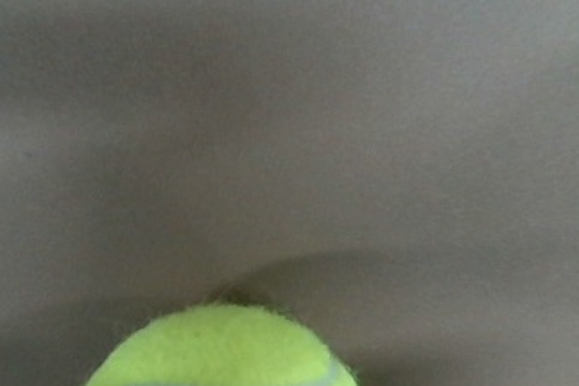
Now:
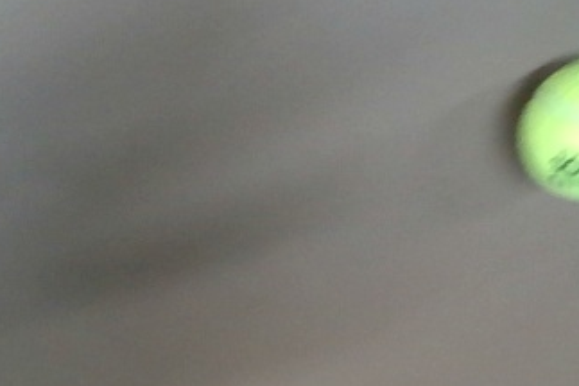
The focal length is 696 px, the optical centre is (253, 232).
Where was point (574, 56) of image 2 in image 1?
out of view
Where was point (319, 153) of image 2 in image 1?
[263, 81]
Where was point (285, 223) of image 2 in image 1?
[156, 232]
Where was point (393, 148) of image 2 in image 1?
[436, 105]
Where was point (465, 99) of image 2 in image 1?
out of view
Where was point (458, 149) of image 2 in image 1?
out of view
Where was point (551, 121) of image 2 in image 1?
out of view
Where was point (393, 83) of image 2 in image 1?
out of view
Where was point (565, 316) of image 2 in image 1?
out of view
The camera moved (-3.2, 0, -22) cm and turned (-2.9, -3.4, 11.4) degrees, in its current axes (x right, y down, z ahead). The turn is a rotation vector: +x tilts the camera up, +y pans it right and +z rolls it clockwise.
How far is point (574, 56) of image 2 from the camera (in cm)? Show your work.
Same point in image 1: out of view, so can't triangulate
Depth by eye: about 35.6 cm
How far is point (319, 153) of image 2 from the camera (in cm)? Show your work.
Same point in image 1: (263, 81)
Lens distortion: small
Without the rotation = (263, 81) rotated by (2.9, 3.4, -11.4) degrees = (270, 41)
Shift in y = 41 - 153 = -112 px
Pixels from centre = 41 - 232 = -191 px
Depth = (focal length * move down - pixels from centre * move ahead) / shift = (696 * 0 - (-191) * (-22)) / (-112) = (0 - 4202) / (-112) = -4202 / (-112) = 37.5 cm
